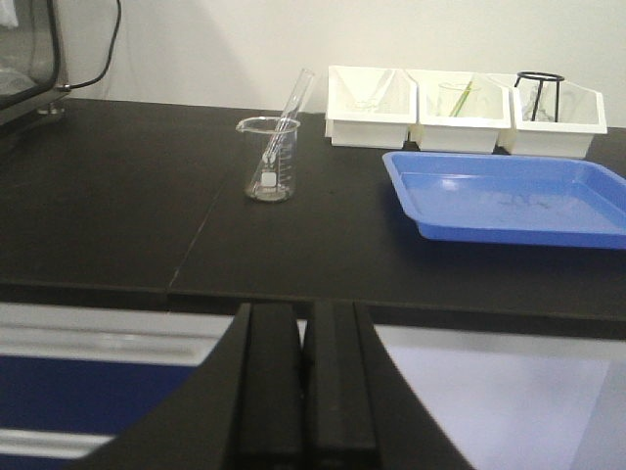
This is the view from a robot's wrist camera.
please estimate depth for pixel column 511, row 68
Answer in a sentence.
Pixel column 511, row 68 lies at roughly 41.2 inches from the camera.
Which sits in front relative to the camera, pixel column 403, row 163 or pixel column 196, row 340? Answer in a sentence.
Between pixel column 196, row 340 and pixel column 403, row 163, the nearer to the camera turns out to be pixel column 196, row 340.
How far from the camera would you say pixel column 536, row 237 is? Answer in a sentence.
Pixel column 536, row 237 sits 20.8 inches from the camera.
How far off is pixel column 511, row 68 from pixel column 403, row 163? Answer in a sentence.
As the crow flies, pixel column 403, row 163 to pixel column 511, row 68 is 19.2 inches.
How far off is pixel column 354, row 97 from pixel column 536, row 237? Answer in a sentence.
The segment joining pixel column 536, row 237 and pixel column 354, row 97 has a length of 23.3 inches.
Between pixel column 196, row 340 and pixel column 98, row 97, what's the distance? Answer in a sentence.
distance from pixel column 196, row 340 to pixel column 98, row 97 is roughly 33.2 inches
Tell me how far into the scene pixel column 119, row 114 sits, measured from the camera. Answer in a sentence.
Pixel column 119, row 114 appears at a camera distance of 39.8 inches.
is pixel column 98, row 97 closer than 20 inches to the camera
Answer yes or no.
No.
